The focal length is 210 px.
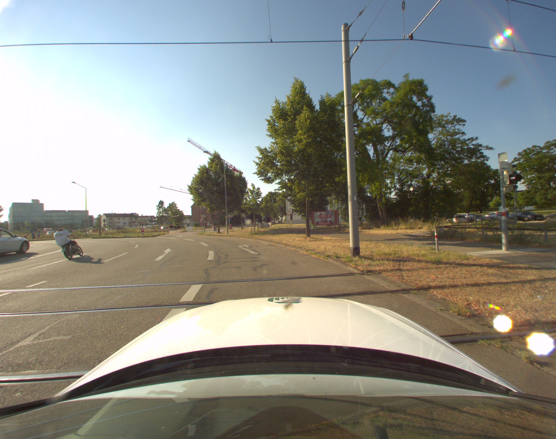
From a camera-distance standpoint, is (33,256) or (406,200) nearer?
(33,256)

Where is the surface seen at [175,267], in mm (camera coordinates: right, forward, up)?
(-3767, 7371, -1738)

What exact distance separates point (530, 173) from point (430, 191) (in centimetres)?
4522

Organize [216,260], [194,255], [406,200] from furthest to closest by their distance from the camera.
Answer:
1. [406,200]
2. [194,255]
3. [216,260]

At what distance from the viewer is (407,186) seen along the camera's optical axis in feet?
80.4

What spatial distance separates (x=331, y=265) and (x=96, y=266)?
8.83m

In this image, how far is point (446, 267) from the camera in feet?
20.0

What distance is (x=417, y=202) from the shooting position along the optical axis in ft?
75.9

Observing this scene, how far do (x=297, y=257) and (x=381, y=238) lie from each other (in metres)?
8.46

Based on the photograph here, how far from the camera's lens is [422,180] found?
23.0m

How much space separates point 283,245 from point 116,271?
27.0 ft

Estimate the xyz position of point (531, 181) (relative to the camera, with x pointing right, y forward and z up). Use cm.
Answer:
(5445, 4544, 784)

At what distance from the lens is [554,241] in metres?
8.62

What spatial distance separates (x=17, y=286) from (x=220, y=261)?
528cm

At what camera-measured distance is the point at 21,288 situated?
17.5ft

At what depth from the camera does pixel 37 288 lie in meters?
5.35

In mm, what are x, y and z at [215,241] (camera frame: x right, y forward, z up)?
(-5842, 18301, -2029)

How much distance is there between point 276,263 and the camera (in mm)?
7684

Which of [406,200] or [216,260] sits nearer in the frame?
[216,260]

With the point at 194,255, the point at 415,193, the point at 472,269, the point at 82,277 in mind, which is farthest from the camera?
the point at 415,193

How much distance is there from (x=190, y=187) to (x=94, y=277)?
86.4ft

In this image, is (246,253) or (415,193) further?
(415,193)

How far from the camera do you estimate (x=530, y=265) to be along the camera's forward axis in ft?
19.9
